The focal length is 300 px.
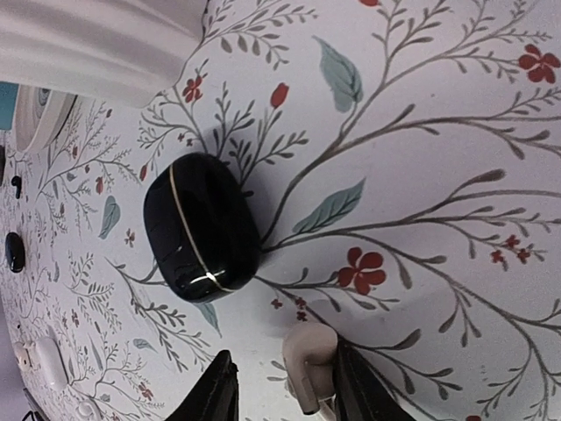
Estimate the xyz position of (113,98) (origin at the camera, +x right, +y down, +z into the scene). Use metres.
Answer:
(-0.082, -0.054, 0.124)

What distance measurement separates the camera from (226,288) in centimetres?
9.5

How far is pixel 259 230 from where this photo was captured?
4.33 inches

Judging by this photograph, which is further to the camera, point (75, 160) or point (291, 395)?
point (75, 160)

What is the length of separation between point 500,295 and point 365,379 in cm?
4.7

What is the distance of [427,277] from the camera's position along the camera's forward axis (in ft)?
0.269

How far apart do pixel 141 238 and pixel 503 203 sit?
159 mm

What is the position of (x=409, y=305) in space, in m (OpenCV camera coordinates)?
(0.040, 0.030, 0.084)

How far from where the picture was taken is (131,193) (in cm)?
15.0

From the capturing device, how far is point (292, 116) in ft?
0.337

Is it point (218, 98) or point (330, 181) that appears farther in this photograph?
point (218, 98)

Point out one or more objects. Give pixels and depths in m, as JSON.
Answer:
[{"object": "black case", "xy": [201, 227], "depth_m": 0.094}]

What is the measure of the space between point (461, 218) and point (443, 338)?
38 mm

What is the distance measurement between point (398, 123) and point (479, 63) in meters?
0.034

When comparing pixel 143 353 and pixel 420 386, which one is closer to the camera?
pixel 420 386

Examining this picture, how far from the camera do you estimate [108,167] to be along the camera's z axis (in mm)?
163

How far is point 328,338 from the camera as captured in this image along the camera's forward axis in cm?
9.4

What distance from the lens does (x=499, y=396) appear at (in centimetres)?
6.7
